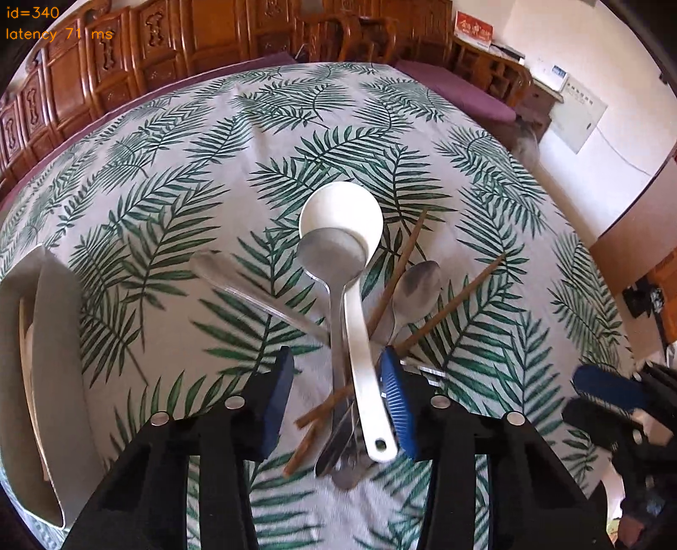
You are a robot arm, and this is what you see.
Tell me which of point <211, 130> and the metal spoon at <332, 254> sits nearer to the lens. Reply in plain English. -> Comparing point <211, 130> and the metal spoon at <332, 254>, the smaller distance from the camera belongs to the metal spoon at <332, 254>.
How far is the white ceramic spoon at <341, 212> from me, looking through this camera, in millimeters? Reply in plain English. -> Relative to the camera, the white ceramic spoon at <341, 212> sits at a depth of 169 millimetres.
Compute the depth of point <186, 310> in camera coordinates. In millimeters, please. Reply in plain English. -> The distance from the camera to point <186, 310> is 147 millimetres.
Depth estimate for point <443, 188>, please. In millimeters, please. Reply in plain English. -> The estimated depth of point <443, 188> from the camera is 223 millimetres.
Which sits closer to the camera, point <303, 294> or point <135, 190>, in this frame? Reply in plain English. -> Measured from the camera, the closer of point <303, 294> and point <135, 190> is point <303, 294>.
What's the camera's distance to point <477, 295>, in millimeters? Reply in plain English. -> Relative to the camera, point <477, 295> sits at a depth of 172 millimetres.
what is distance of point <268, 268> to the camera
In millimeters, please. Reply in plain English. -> Point <268, 268> sits 166 millimetres from the camera.
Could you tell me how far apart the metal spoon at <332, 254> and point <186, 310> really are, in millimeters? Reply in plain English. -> The estimated distance from point <186, 310> to the metal spoon at <332, 254> is 101 millimetres.
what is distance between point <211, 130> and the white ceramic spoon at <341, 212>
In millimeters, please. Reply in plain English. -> A string stretched from point <211, 130> to the white ceramic spoon at <341, 212> would measure 215 millimetres.
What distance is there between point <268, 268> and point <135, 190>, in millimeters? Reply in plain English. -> The 3D distance between point <268, 268> and point <135, 190> comes to 185 millimetres.
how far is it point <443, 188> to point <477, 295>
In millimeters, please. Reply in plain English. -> The Euclidean distance from point <443, 188> to point <477, 295> measures 112 millimetres.
